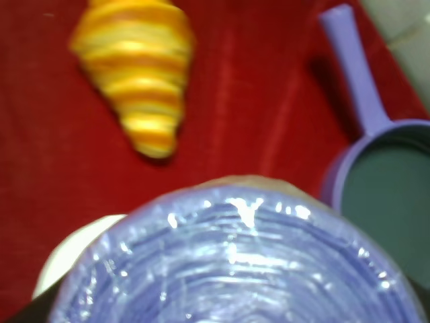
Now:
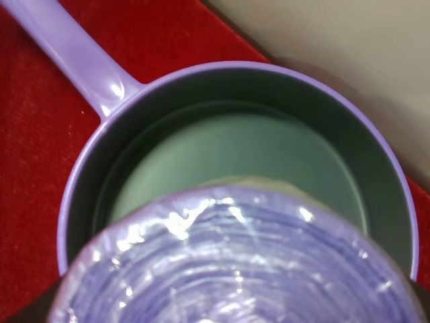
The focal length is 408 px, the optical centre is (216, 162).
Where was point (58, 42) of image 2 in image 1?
[360, 88]
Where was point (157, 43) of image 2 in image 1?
[380, 94]
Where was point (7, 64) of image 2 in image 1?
[301, 81]
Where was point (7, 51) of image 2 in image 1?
[302, 73]
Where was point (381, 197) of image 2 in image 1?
out of view
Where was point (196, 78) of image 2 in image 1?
[414, 127]
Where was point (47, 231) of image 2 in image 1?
[303, 183]
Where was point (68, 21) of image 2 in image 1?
[368, 79]
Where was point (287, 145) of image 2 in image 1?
out of view
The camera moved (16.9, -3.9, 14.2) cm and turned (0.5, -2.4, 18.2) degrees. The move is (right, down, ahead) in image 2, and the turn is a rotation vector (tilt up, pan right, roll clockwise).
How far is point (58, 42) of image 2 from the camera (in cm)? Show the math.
Same point in image 1: (360, 88)
Lens distortion: small
Corrected for the turn = (360, 88) rotated by (-0.5, 2.4, -18.2) degrees = (349, 46)
Disparity in x = 349 − 58 = 291 px
Pixels from centre = 349 − 216 = 133 px
Depth = (focal length × move right − pixels from centre × move ahead) / disparity = (408 × 16.9 − 133 × 14.2) / 291 = (6895.2 − 1888.6) / 291 = 5006.6 / 291 = 17.2 cm
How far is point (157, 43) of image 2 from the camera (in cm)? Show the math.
Same point in image 1: (380, 94)
Lens distortion: small
Corrected for the turn = (380, 94) rotated by (-0.5, 2.4, -18.2) degrees = (370, 45)
Disparity in x = 370 − 157 = 213 px
Pixels from centre = 370 − 216 = 154 px
Depth = (focal length × move right − pixels from centre × move ahead) / disparity = (408 × 16.9 − 154 × 14.2) / 213 = (6895.2 − 2186.8) / 213 = 4708.4 / 213 = 22.1 cm
